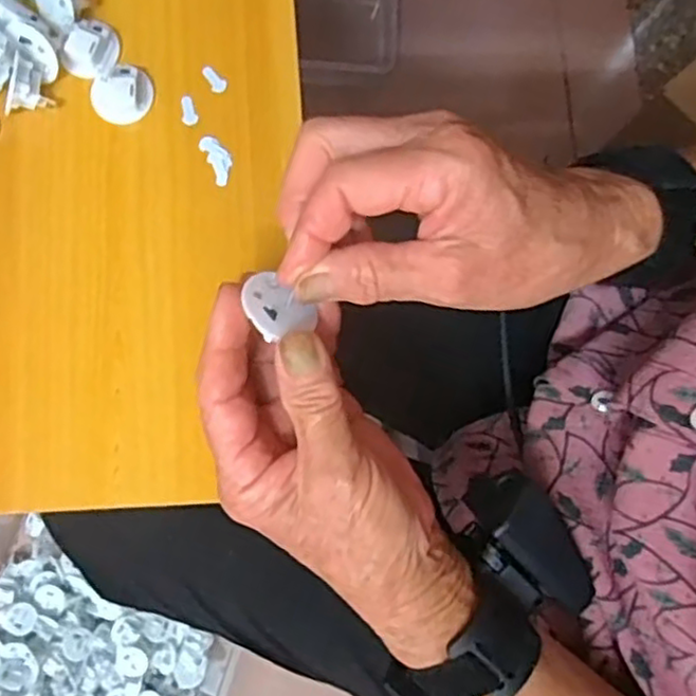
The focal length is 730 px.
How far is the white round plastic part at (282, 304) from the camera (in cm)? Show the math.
Endpoints: (247, 277), (313, 330)
True size ~ 3.4 cm
Size in pixels = sqrt((313 - 247)**2 + (330 - 277)**2) = 85 px
Distance = focal length * true size / size in pixels = 730 * 3.4 / 85 = 29.2 cm
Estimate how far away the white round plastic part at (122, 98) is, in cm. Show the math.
Endpoints: (89, 94), (154, 94)
True size ~ 3.5 cm
Size in pixels = 154 - 89 = 65 px
Distance = focal length * true size / size in pixels = 730 * 3.5 / 65 = 39.3 cm
